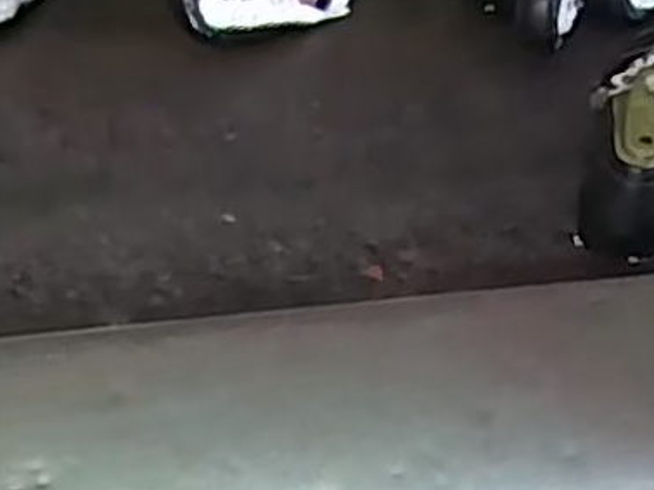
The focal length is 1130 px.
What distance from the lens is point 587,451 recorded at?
528mm

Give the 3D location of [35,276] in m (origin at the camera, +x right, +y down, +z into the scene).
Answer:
(-0.169, 0.018, 0.670)

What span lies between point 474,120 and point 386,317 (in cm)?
27.5

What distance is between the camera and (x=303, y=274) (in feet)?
2.232

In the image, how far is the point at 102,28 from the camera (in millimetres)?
913

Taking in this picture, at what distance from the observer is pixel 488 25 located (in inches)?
37.36

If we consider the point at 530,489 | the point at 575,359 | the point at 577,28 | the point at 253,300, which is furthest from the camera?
the point at 577,28

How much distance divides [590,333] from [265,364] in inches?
6.84

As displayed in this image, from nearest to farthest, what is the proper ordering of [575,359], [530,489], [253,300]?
[530,489] → [575,359] → [253,300]

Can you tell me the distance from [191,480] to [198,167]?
0.307 meters

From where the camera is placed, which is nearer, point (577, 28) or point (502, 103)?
point (502, 103)

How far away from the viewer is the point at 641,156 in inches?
25.94

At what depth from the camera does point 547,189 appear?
74.0 cm

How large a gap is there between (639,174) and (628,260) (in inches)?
2.67

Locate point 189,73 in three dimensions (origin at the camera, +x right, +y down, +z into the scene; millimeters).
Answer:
(-103, -129, 862)

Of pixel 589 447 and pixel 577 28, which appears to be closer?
pixel 589 447

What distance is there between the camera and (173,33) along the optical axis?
0.911m

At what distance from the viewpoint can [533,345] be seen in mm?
582

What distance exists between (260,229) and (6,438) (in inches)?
9.63

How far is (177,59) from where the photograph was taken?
2.881 ft

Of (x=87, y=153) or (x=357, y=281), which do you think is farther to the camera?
(x=87, y=153)

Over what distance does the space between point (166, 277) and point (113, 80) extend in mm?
238

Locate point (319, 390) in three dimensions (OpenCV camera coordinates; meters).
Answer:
(-0.004, 0.070, 0.547)
